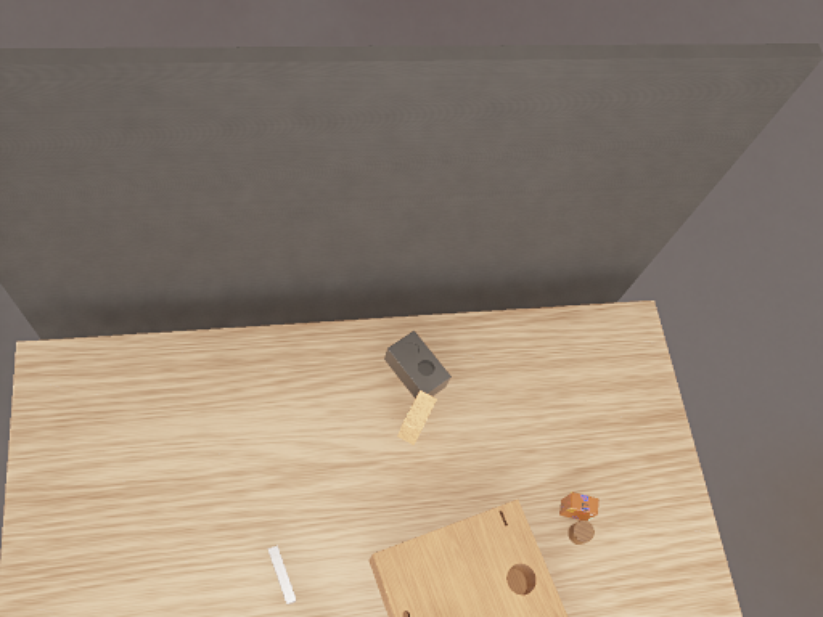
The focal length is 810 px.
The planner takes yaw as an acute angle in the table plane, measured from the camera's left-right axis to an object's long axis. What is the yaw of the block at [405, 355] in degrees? 52
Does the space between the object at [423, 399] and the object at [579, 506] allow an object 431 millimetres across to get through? no
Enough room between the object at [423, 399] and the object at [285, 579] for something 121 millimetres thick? yes
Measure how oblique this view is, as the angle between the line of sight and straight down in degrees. 26
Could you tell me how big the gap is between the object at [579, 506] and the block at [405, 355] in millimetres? 235
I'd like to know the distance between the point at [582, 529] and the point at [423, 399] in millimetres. 288
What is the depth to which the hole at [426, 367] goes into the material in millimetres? 13
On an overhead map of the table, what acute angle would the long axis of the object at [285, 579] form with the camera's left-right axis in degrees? 67
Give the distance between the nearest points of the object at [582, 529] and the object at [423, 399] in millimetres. 251
